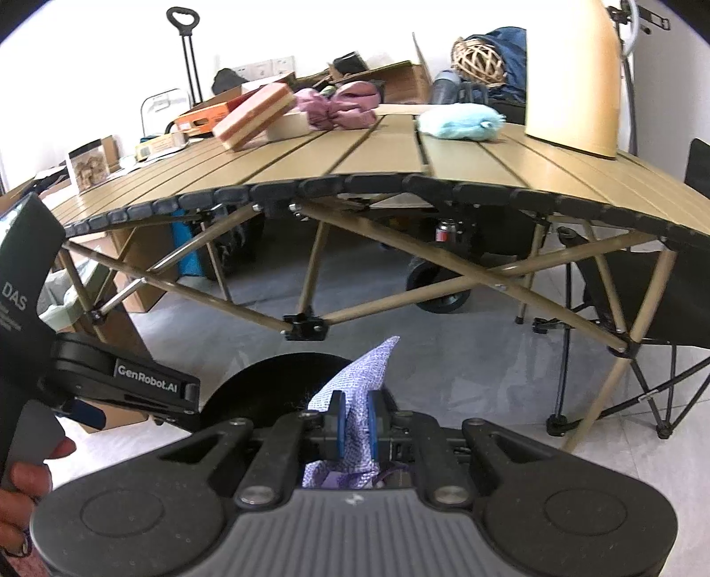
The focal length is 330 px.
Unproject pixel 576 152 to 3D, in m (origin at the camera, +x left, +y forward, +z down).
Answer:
(-0.276, 0.307, -0.211)

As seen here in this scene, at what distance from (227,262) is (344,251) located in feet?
1.468

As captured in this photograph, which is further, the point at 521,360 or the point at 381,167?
the point at 521,360

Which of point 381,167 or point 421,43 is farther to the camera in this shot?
point 421,43

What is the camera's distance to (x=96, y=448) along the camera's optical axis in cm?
56.2

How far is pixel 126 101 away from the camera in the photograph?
1021 millimetres

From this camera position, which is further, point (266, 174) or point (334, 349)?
point (334, 349)

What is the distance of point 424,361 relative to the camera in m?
0.739

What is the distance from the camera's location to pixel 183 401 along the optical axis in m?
0.155

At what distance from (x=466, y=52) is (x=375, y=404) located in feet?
3.837

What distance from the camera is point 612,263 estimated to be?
21.48 inches

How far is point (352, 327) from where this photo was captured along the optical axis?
0.846 meters

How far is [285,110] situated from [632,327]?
1.649 ft

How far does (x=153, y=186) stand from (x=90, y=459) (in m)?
0.693

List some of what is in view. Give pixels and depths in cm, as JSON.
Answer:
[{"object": "tan slatted folding table", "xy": [444, 160], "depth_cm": 21.0}, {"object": "lilac woven cloth", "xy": [360, 382], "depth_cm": 12.1}, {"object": "light blue plush", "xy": [462, 124], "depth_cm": 27.5}, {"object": "black folding chair", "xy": [629, 282], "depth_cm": 48.2}, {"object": "pink cloth", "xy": [337, 109], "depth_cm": 36.6}]

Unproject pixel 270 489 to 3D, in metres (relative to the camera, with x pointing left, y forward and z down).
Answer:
(0.017, 0.056, 0.033)

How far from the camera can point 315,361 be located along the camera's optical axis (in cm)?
39.1

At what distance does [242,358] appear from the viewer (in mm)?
785
